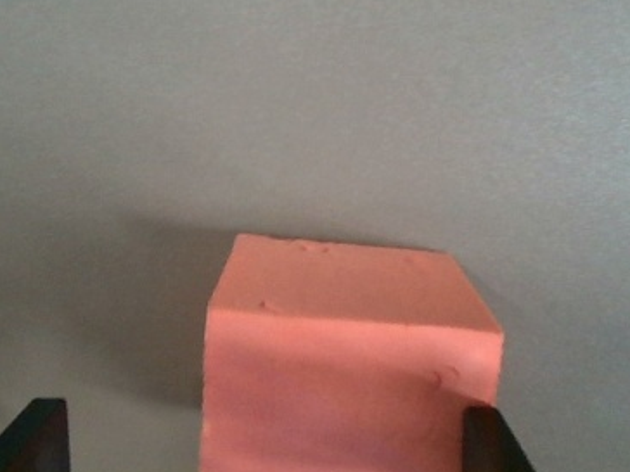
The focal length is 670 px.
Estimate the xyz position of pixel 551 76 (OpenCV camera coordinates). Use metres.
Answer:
(0.065, -0.044, 0.183)

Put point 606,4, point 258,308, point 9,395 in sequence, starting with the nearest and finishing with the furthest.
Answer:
point 258,308
point 606,4
point 9,395

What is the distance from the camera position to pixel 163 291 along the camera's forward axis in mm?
200

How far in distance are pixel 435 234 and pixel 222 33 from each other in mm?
83

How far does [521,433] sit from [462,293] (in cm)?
7.1

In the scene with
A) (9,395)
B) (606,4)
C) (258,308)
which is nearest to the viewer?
(258,308)

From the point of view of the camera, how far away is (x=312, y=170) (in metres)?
0.191

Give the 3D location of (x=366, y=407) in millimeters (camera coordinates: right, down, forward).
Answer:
(11, 36, 146)

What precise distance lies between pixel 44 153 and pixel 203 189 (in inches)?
1.85

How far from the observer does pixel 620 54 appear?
0.595 ft

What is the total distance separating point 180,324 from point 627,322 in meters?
0.133

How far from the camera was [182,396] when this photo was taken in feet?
0.686

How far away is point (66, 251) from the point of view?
0.198 meters

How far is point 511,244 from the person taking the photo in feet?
0.642

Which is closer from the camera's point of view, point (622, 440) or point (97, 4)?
point (97, 4)

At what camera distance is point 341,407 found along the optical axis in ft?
0.479

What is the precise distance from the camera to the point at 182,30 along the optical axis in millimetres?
181

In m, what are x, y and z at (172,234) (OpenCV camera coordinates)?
(-0.042, -0.001, 0.196)

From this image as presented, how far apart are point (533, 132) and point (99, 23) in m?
0.125

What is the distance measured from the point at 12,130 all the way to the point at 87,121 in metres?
0.022

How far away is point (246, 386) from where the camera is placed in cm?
14.4

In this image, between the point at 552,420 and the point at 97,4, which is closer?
the point at 97,4

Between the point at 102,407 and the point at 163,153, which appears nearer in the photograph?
the point at 163,153
